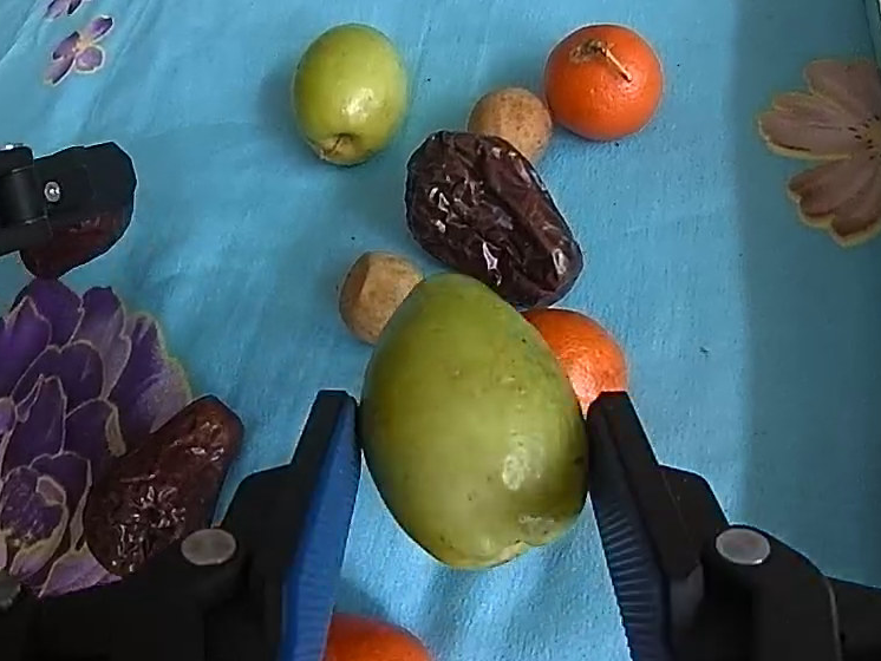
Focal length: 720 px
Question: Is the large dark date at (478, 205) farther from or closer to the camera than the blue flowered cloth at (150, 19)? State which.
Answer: closer

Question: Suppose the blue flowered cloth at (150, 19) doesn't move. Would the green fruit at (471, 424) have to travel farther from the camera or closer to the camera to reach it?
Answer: farther

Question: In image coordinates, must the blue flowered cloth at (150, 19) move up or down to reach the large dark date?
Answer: down

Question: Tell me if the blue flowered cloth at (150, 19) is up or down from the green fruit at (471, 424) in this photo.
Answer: up

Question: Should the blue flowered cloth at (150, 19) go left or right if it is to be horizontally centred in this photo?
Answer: right

